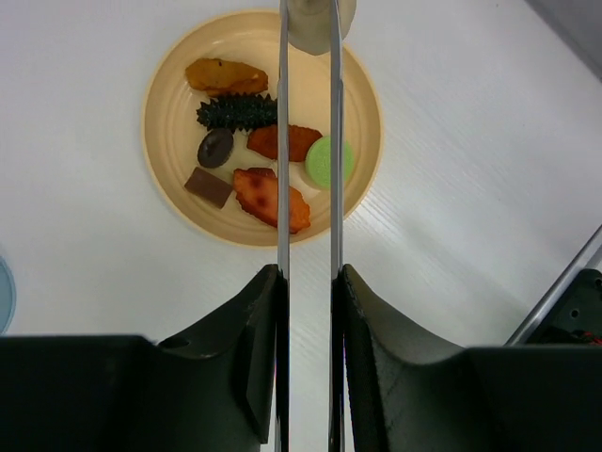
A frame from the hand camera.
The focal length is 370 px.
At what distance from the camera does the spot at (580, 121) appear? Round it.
14 in
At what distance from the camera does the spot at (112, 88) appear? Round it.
12 in
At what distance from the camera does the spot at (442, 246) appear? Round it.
14 in
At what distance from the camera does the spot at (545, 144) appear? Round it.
14 in
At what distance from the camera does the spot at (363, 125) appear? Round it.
13 in
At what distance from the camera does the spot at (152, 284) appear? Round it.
12 in
